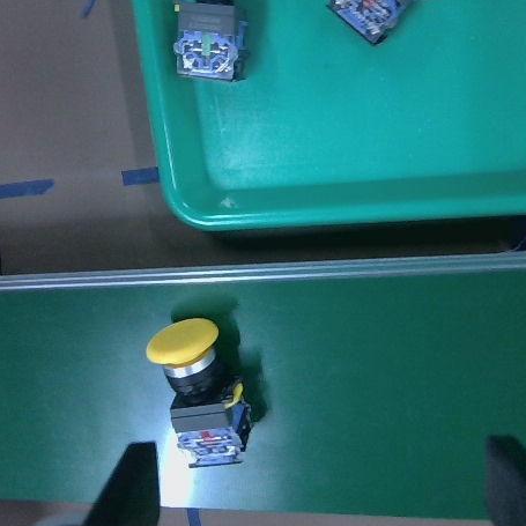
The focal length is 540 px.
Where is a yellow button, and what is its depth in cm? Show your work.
Location: (177, 345)
Endpoints: (147, 352), (217, 332)
Apparent span = sqrt((217 - 147)^2 + (352 - 332)^2) = 73 px
Actual span: about 3.5 cm
Depth = focal length * actual span / apparent span = 540 * 3.5 / 73 = 25.9 cm
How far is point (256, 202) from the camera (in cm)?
29.6
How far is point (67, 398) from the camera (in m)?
0.288
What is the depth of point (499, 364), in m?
0.248
